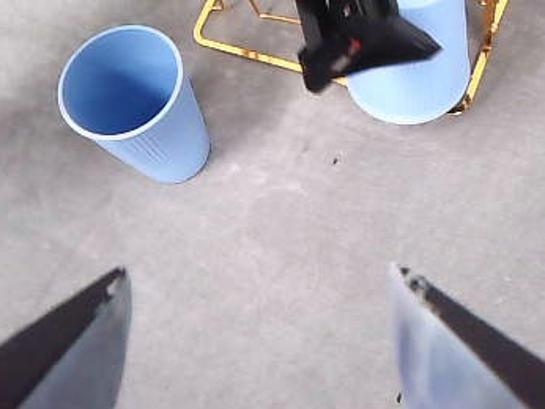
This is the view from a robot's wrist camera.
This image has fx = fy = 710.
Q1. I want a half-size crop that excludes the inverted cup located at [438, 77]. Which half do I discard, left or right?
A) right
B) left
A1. A)

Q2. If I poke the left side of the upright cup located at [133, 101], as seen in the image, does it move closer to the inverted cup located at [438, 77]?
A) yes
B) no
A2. A)

